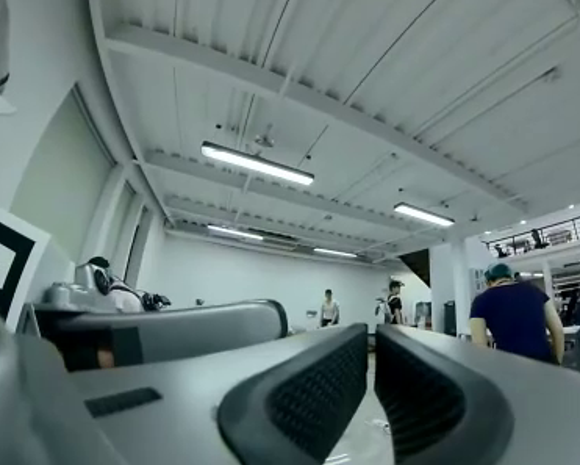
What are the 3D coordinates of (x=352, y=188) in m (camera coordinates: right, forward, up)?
(0.848, 3.160, 0.611)

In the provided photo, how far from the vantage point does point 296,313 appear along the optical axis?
5.158 metres

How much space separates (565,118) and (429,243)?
10.818ft

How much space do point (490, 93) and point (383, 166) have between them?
141.8 centimetres

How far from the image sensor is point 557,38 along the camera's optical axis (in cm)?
52.6

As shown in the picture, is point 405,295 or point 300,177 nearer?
point 300,177

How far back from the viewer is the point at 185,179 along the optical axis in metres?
3.725

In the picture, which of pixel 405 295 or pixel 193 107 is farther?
pixel 405 295

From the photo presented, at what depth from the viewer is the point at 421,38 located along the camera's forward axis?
1.016 meters

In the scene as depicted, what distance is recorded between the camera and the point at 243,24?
127.8cm

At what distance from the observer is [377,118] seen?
5.917 feet

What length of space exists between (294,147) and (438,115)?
4.949 ft

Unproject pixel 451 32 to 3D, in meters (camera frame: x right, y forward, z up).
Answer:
(0.869, 0.896, 1.235)

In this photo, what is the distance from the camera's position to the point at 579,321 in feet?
5.523

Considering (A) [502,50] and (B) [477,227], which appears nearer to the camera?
(A) [502,50]

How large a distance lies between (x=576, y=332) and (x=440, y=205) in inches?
109.35

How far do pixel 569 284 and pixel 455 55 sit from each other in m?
5.333

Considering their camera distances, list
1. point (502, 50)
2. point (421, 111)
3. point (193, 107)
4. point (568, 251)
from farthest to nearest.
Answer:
point (568, 251) > point (193, 107) > point (421, 111) > point (502, 50)

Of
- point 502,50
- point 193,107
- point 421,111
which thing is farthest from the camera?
point 193,107

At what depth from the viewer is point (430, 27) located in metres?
0.926

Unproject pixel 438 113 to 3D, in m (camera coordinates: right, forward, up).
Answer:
(1.176, 1.531, 1.006)

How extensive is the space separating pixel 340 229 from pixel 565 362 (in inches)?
181.68

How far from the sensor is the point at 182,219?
17.209 feet
